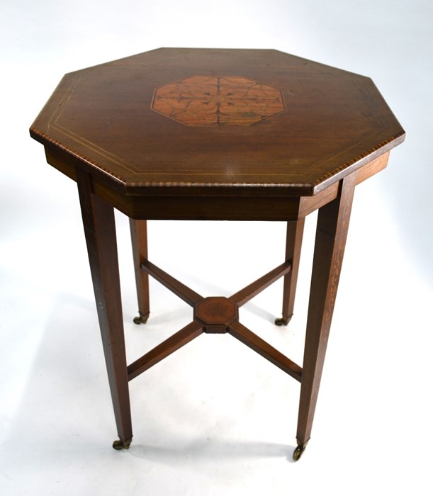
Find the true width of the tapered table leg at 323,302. 4 cm
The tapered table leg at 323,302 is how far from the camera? 170 cm
